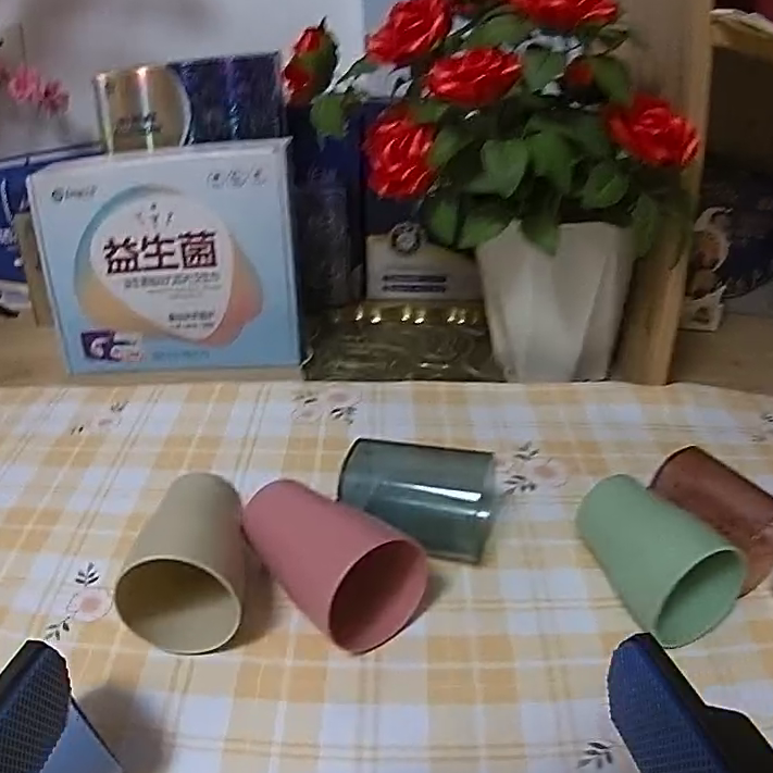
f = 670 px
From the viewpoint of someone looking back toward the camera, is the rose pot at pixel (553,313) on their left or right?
left
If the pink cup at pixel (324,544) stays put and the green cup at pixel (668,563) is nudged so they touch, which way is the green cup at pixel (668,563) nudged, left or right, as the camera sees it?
left
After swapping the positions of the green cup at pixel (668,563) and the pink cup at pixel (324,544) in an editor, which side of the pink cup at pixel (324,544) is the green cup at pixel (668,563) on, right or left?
left
